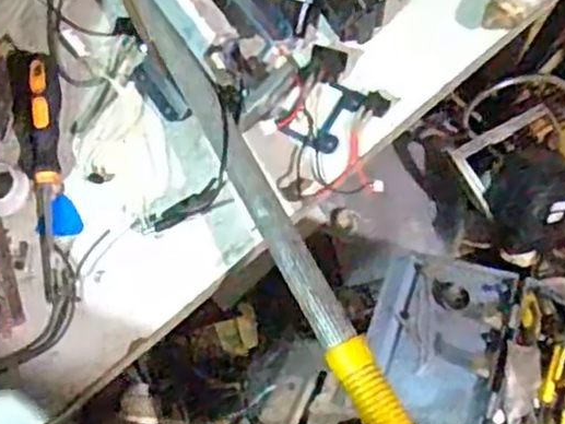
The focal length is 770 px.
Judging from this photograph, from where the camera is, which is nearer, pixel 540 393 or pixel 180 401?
pixel 540 393

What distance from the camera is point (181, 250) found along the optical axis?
2.001 feet

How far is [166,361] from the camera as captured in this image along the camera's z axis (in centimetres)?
123.1

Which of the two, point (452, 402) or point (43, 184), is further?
point (452, 402)

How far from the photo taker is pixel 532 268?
4.154ft

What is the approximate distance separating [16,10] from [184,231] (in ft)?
0.83

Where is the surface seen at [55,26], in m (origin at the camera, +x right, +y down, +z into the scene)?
(-0.199, -0.162, 0.668)

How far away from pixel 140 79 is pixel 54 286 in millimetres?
188

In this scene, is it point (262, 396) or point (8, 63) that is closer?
point (8, 63)

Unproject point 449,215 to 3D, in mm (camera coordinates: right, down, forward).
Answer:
(287, 6, 1348)

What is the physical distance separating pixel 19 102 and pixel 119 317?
0.21 metres

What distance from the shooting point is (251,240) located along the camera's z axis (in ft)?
2.01

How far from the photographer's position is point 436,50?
0.67 m

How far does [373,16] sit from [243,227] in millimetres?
216

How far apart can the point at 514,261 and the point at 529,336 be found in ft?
1.34

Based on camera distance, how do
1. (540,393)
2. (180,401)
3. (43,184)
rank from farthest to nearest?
(180,401), (540,393), (43,184)

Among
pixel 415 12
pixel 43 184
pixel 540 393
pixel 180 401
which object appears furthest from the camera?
pixel 180 401

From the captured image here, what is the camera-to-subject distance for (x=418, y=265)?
0.96 m

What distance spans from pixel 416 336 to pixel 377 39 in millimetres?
392

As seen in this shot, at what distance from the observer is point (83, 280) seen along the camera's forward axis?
0.60m

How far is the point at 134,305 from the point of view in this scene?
594mm

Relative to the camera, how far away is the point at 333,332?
52.6 cm

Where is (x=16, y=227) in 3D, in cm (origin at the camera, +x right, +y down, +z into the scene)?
(-21.1, 1.3, 60.6)
